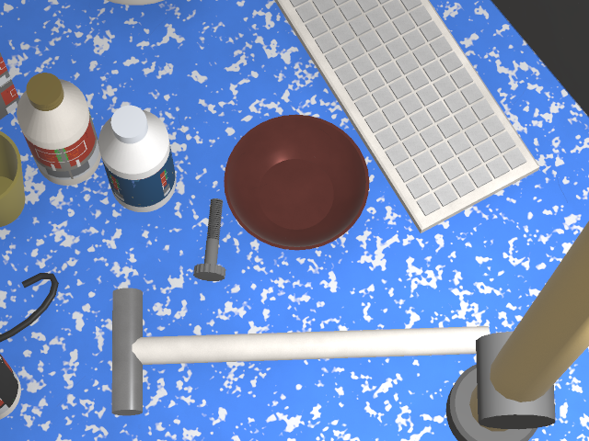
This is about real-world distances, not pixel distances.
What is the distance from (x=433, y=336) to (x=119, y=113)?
13.34 inches

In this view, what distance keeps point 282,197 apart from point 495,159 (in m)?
0.20

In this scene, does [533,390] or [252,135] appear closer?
[533,390]

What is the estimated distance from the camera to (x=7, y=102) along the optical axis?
1280 mm

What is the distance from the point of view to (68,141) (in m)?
1.19

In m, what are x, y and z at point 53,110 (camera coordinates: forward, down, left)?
(1.158, -0.094, 0.205)

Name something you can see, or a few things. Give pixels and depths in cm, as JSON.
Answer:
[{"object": "bolt", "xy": [212, 246], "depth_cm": 123.8}, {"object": "bottle", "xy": [59, 130], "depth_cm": 117.2}]

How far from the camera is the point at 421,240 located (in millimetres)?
1265

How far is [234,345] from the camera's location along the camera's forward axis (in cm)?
120.2

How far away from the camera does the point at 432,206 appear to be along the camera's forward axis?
1258 mm

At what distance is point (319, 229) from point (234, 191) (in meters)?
0.09

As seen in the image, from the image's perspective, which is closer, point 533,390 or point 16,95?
point 533,390

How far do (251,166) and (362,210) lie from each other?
0.12 metres

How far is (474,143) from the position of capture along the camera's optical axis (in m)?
1.28

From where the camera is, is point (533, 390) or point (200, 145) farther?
point (200, 145)

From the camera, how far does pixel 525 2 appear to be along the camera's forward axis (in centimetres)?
171.1

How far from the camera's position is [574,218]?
1.27m

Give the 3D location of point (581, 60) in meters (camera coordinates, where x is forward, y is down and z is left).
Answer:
(1.669, -0.197, -0.351)
